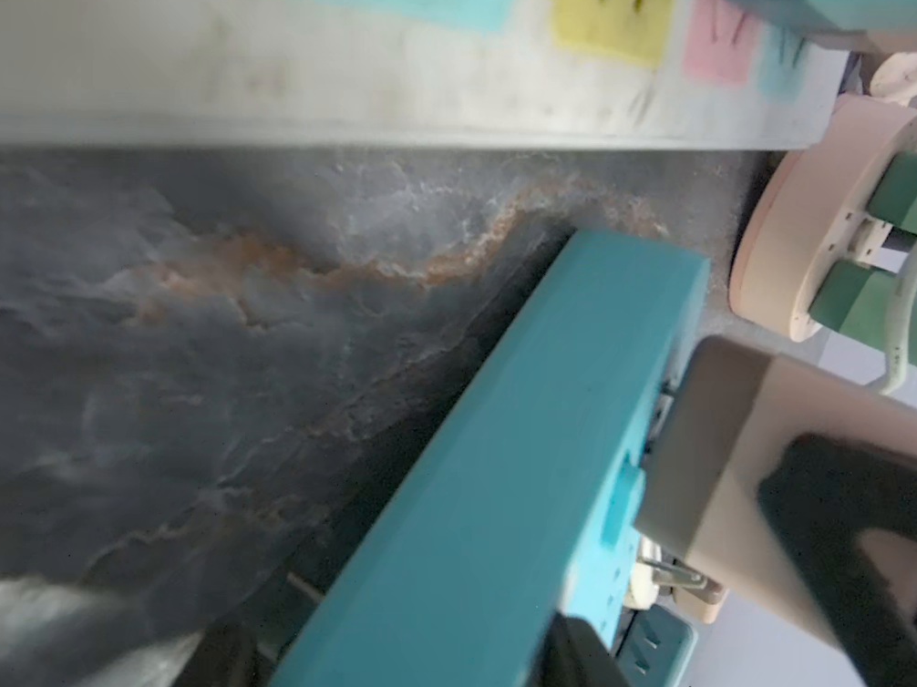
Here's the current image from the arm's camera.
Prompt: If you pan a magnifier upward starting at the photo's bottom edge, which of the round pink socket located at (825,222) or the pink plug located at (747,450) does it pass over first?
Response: The pink plug.

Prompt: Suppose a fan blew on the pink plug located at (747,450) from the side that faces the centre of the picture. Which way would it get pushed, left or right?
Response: Right.

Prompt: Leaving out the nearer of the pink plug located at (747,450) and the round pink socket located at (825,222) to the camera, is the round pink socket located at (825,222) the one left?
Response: Yes.

